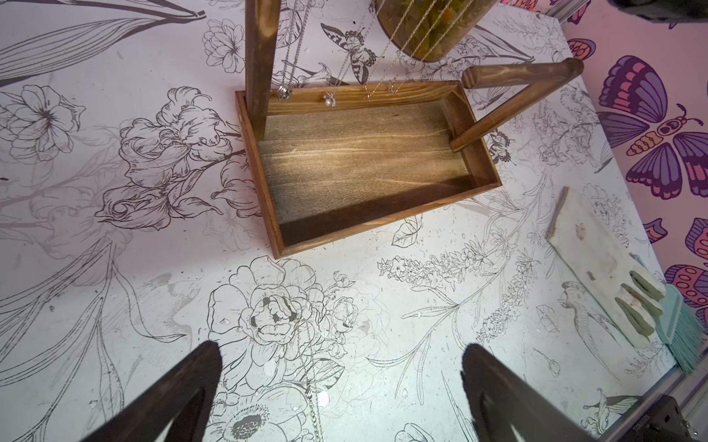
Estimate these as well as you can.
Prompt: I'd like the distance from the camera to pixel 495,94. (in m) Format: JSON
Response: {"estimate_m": 0.438}

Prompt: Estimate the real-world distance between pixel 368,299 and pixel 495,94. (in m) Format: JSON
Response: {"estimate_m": 0.413}

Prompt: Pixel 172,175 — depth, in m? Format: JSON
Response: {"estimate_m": 0.229}

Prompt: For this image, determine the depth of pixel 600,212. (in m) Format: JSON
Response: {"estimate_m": 0.468}

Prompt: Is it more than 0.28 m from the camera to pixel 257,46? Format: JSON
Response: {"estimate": false}

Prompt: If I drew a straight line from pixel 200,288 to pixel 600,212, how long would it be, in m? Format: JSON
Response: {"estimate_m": 0.665}

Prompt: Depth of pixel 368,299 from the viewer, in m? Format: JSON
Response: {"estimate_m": 0.268}

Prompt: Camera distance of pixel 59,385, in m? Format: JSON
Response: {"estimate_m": 0.174}

